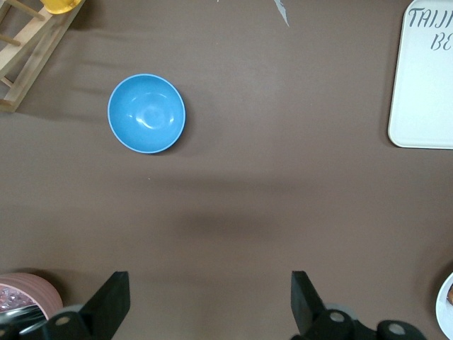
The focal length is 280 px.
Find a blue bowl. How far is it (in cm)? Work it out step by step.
Position in the image: (145, 110)
Edges: (146, 74), (146, 153)
Size in pixels = 153 - 74 = 79 px
True size ≈ 13.6 cm
Distance = focal length · true size / size in pixels = 280 · 13.6 / 79 = 48.2 cm
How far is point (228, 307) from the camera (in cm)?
59.2
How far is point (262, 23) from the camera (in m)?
0.493
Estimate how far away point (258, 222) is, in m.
0.558
